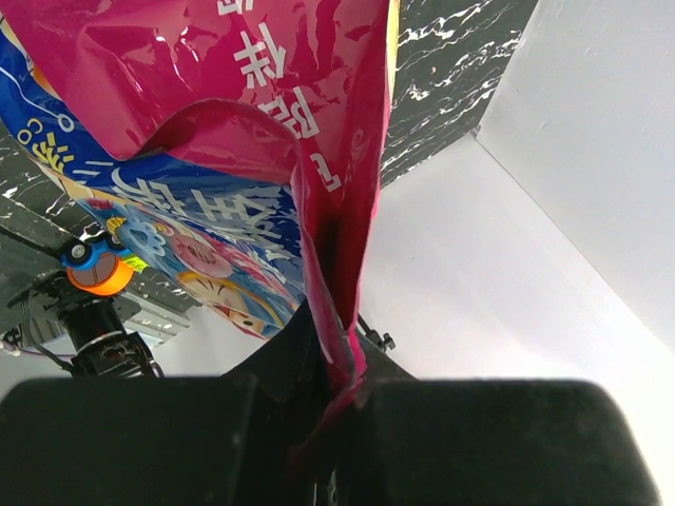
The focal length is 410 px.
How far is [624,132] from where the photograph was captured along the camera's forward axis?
627 millimetres

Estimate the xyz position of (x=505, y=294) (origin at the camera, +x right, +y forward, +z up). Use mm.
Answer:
(353, 826, -77)

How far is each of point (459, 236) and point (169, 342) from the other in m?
0.637

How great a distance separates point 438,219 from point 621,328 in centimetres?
41.4

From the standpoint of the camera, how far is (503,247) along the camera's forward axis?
859mm

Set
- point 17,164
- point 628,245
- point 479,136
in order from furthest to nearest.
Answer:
1. point 479,136
2. point 628,245
3. point 17,164

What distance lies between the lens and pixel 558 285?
0.831 metres

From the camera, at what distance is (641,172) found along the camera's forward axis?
641mm

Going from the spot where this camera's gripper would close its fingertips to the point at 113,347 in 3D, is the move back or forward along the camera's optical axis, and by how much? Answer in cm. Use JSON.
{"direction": "forward", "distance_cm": 36.0}

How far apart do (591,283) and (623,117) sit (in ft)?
1.156

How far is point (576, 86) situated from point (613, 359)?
0.508m

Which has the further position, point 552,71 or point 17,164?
point 552,71

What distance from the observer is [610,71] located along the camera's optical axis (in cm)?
59.1

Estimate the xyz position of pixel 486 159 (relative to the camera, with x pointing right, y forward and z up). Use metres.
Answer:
(0.353, 0.926, 0.218)

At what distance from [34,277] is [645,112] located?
825 millimetres

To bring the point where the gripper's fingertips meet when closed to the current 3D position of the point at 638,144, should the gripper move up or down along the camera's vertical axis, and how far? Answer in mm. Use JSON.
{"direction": "up", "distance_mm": 188}

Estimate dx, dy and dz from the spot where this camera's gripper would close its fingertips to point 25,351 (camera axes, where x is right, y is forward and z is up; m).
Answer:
(-0.416, 0.411, -0.113)

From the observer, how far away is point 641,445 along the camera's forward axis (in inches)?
28.61

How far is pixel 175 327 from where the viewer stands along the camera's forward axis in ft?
2.681

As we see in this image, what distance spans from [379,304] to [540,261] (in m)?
0.348

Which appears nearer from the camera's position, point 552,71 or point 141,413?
point 141,413

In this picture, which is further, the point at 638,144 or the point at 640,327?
the point at 640,327

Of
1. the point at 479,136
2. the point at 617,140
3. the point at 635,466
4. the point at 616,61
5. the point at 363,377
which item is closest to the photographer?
the point at 635,466

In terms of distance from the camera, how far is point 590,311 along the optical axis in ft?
2.669

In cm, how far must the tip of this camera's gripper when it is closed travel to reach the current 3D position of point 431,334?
69.3

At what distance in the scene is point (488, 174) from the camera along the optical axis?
91.4 cm

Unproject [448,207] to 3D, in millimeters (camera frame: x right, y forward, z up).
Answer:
(256, 889, 106)
